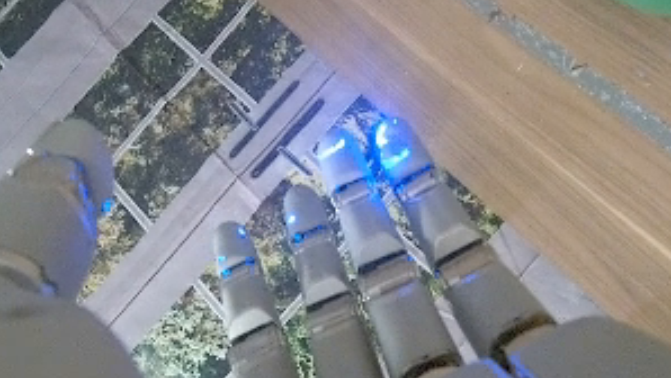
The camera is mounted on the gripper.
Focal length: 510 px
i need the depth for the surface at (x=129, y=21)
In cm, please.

roughly 78.5 cm

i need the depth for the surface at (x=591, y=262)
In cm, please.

roughly 44.0 cm

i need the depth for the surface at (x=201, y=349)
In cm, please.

roughly 55.8 cm

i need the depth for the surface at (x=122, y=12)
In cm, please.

roughly 79.6 cm

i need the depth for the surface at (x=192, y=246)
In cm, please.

roughly 61.5 cm

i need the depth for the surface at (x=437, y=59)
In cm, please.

roughly 42.4 cm

